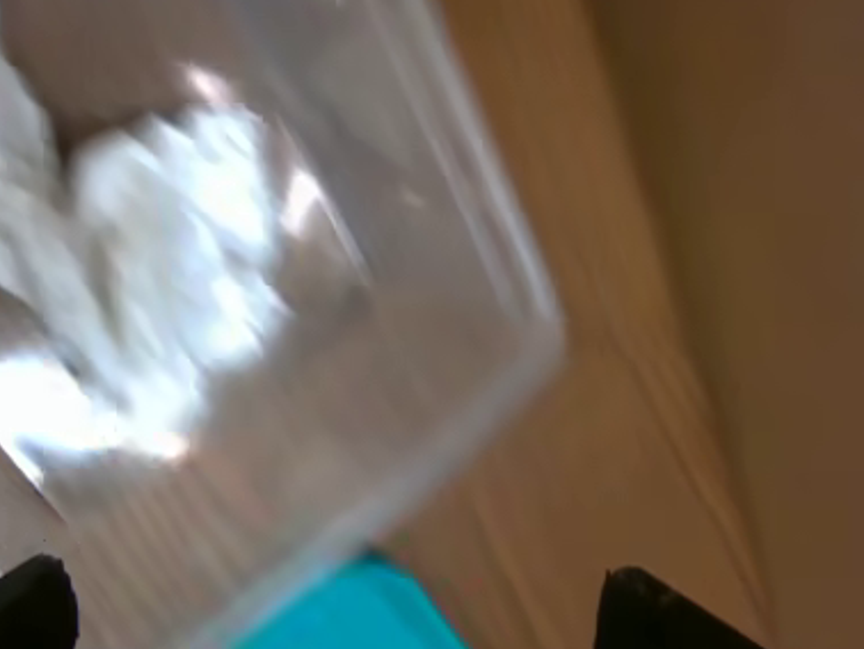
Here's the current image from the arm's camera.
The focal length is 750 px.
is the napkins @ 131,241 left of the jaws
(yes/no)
yes
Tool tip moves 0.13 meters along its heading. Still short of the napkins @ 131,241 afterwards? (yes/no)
yes
